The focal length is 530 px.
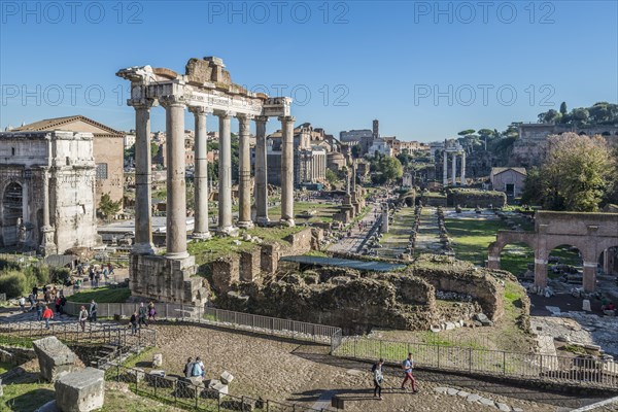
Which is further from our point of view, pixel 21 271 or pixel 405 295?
pixel 21 271

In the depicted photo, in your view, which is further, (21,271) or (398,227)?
(398,227)

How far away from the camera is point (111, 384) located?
1244cm

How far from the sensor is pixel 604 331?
75.4 feet

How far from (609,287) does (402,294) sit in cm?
2071

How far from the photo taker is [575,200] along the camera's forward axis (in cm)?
4400

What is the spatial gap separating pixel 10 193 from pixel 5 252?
5864 mm

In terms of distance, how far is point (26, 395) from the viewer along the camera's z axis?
12.1m

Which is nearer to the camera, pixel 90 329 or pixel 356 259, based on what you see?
pixel 90 329

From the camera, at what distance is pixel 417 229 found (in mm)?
57531

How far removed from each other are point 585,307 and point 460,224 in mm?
37693

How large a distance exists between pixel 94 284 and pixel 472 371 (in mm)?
20917

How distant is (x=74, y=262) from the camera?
1375 inches

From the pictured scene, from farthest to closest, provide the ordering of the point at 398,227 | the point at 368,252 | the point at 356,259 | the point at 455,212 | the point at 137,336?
the point at 455,212 > the point at 398,227 > the point at 368,252 > the point at 356,259 > the point at 137,336

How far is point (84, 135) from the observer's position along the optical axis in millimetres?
42875

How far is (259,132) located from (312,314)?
12467 mm

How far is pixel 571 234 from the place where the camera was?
32.3 meters

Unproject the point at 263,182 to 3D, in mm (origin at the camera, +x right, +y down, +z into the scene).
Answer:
(-2441, -1234, 28062)

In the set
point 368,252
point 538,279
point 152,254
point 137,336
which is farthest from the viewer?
point 368,252

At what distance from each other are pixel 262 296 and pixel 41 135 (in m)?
29.2

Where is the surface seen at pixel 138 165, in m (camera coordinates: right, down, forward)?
(-6.47, -1.54, 20.00)

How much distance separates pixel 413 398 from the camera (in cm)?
1252

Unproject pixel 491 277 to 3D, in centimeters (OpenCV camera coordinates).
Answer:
(716, 280, 2062)
